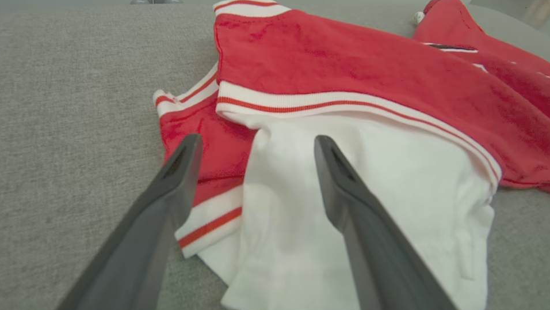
the spot at pixel (x=19, y=138) depth: 13 centimeters
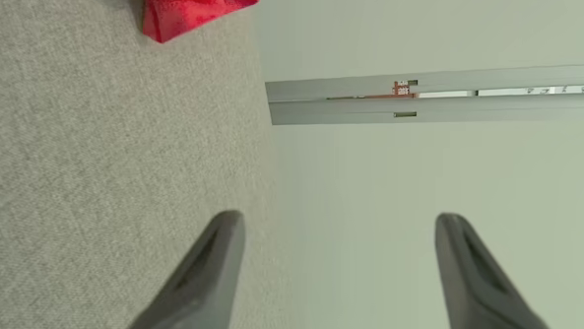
the spot at pixel (x=237, y=114) depth: 33 centimeters
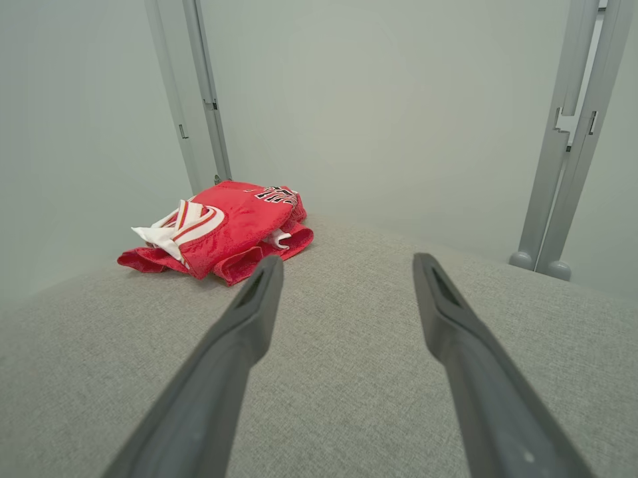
the spot at pixel (x=101, y=21) depth: 67 centimeters
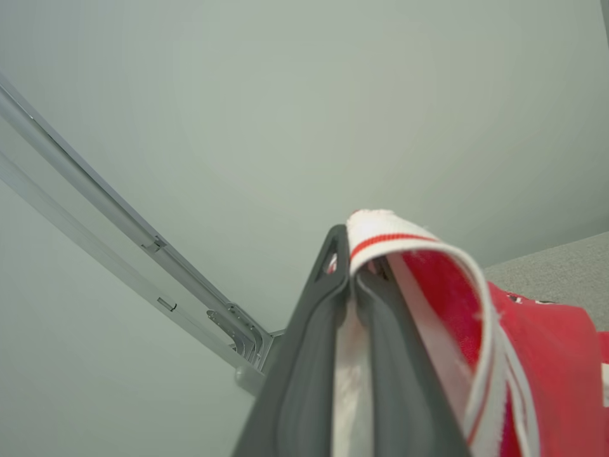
the spot at pixel (x=66, y=287) depth: 47 centimeters
